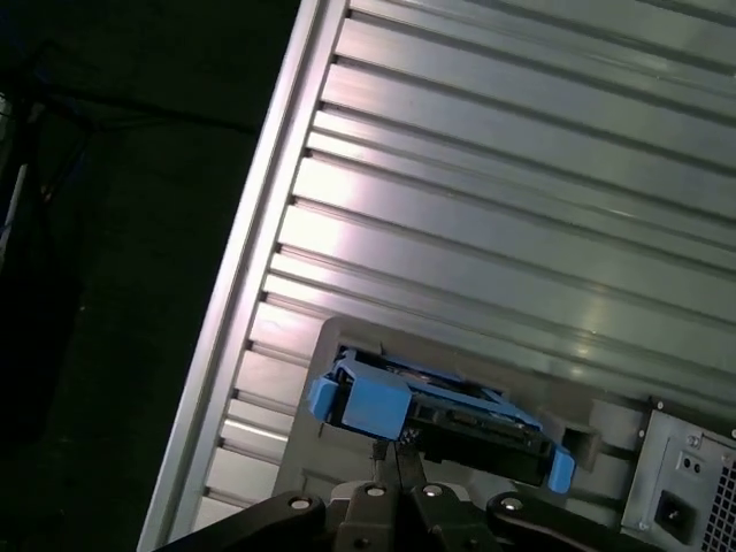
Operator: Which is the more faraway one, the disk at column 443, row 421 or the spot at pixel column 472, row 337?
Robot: Of the disk at column 443, row 421 and the spot at pixel column 472, row 337, the one sitting further away is the spot at pixel column 472, row 337.
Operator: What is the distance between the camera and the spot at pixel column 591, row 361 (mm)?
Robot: Relative to the camera, the spot at pixel column 591, row 361 sits at a depth of 355 millimetres.
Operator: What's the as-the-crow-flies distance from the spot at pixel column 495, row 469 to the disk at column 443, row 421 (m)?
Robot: As the crow flies, the spot at pixel column 495, row 469 to the disk at column 443, row 421 is 0.031 metres.
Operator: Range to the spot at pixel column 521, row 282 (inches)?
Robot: The spot at pixel column 521, row 282 has a depth from the camera of 14.0 inches.
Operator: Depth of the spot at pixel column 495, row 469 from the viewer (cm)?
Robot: Looking through the camera, the spot at pixel column 495, row 469 is about 20.0 centimetres away.
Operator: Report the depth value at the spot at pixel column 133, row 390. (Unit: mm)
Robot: The z-distance from the camera to the spot at pixel column 133, row 390 is 1124 millimetres.
